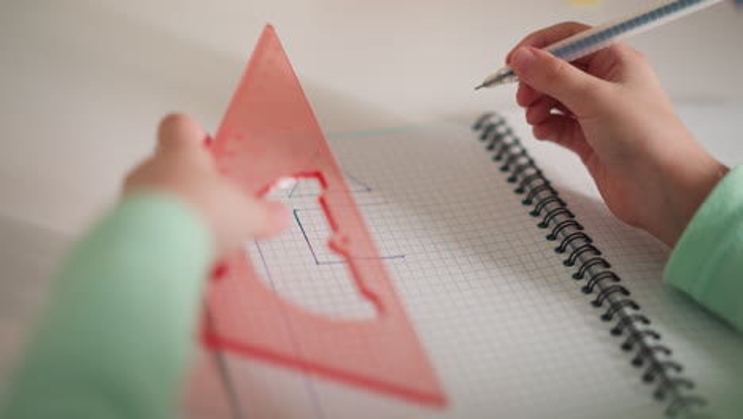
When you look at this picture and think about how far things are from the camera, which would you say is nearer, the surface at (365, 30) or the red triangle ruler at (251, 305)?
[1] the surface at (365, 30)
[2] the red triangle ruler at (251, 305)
[2]
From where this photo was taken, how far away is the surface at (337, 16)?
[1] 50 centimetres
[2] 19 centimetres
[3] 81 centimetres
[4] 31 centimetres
[1]
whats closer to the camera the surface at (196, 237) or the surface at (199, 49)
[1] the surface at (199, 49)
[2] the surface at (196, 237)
[2]
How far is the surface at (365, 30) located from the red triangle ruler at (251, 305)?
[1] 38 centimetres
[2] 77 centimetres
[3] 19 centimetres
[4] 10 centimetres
[3]
